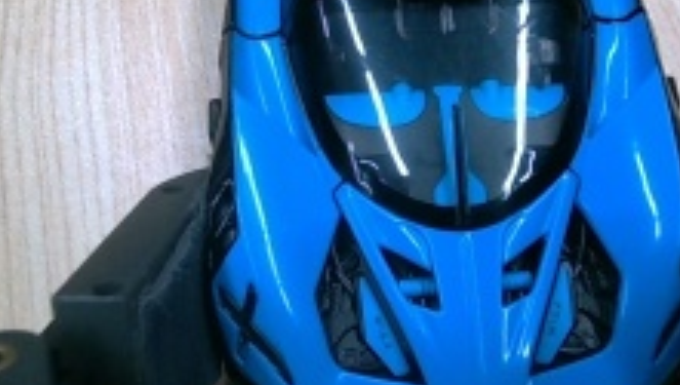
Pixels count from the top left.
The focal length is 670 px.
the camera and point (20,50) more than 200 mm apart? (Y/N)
N

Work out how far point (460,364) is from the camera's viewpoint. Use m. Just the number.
0.071

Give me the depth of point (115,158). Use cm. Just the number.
11.9

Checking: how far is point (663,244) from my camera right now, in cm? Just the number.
7.4

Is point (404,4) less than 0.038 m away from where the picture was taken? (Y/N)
N

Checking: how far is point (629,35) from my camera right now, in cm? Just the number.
8.2

